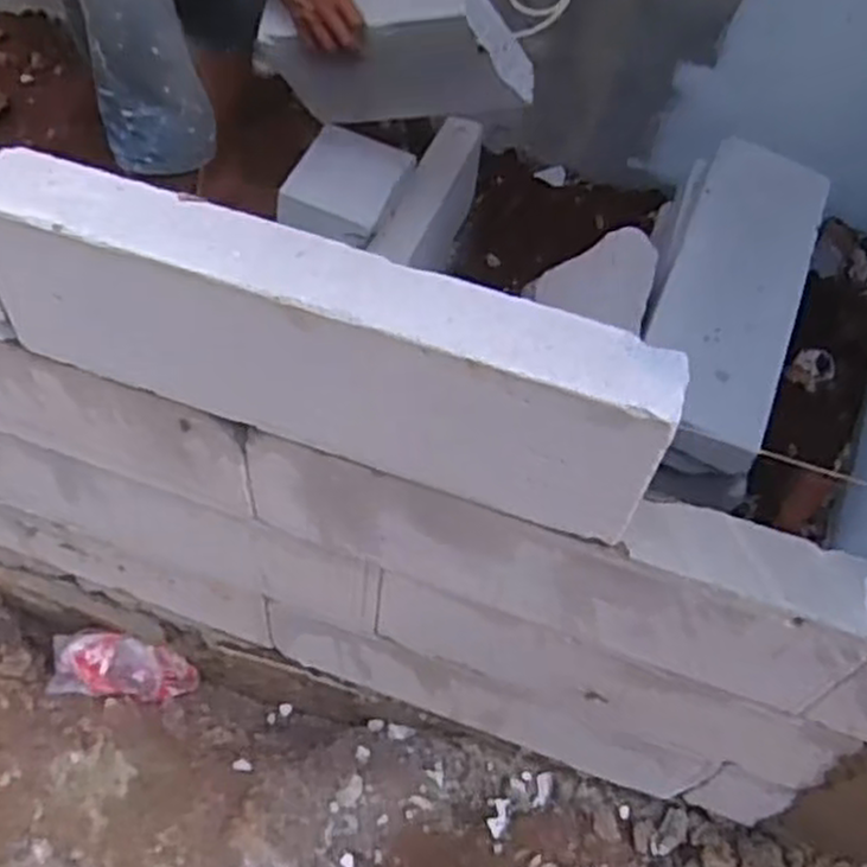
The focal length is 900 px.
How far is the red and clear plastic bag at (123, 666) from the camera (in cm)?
142.1
